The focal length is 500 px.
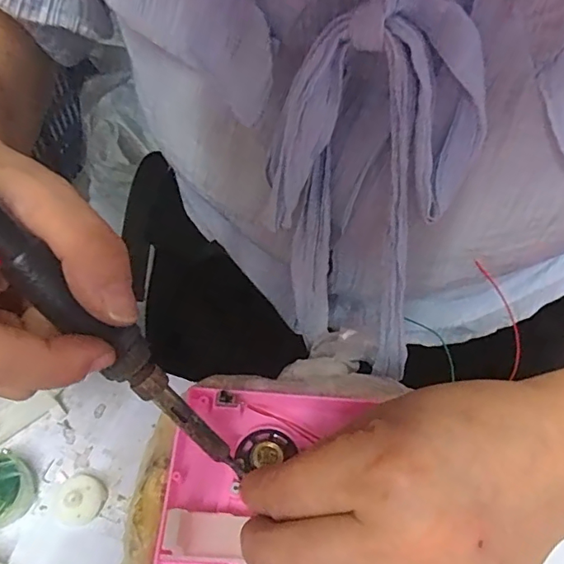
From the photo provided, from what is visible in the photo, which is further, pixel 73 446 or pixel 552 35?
pixel 73 446

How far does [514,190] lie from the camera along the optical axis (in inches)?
8.66

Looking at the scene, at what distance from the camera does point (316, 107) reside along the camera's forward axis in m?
0.196

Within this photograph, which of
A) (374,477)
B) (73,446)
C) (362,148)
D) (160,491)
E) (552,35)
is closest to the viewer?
(374,477)

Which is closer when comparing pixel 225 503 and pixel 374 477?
pixel 374 477

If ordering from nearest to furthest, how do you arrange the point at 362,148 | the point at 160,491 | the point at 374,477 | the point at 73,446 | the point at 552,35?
the point at 374,477 < the point at 552,35 < the point at 160,491 < the point at 362,148 < the point at 73,446

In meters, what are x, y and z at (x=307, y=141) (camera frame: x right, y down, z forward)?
(0.010, -0.053, 0.201)

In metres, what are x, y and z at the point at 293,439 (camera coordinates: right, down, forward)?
(0.006, 0.073, 0.223)

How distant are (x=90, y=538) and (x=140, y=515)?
0.053 meters

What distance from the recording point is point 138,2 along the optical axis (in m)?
0.217

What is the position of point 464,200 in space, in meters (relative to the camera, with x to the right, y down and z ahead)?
(0.081, -0.035, 0.226)

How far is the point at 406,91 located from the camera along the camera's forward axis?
191mm

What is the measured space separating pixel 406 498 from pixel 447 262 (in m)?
0.149

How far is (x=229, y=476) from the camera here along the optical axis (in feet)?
0.705

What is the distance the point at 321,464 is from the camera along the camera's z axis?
152 millimetres

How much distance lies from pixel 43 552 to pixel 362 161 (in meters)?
0.230

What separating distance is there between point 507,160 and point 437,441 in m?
0.127

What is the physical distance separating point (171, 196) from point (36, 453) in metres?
0.217

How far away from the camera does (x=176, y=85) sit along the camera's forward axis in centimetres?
25.0

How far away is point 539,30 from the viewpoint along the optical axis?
182 mm

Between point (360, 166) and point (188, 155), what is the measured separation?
9.0 centimetres

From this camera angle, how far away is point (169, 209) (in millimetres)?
400

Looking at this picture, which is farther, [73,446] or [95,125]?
[95,125]
